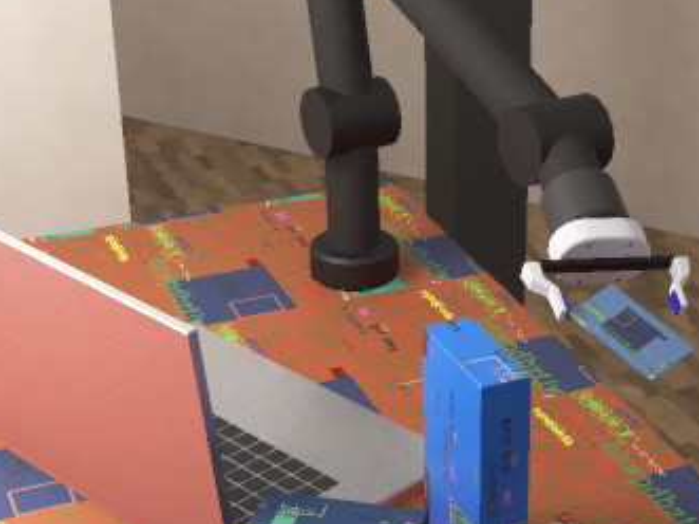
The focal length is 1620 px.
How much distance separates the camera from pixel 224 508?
113.2cm

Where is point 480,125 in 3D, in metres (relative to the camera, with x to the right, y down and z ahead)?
(0.207, -0.216, 2.560)

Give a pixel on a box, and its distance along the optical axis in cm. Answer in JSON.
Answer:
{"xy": [476, 461], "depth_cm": 109.3}

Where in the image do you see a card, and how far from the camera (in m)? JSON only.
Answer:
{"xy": [630, 332], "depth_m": 1.210}

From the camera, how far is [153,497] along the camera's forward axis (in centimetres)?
119.9

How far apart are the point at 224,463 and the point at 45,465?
14.1 centimetres

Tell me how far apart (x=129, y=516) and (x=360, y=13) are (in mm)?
547

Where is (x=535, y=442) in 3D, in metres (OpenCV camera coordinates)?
(0.155, 0.151, 1.342)

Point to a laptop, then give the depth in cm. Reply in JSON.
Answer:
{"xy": [142, 398], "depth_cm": 114.4}

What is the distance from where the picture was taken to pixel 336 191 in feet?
5.207

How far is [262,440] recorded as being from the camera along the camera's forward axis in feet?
4.390

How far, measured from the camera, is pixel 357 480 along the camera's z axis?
127.8 centimetres

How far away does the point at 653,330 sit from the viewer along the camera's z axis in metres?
1.214

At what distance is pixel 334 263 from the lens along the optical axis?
1.598 meters

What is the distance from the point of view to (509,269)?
268.8cm
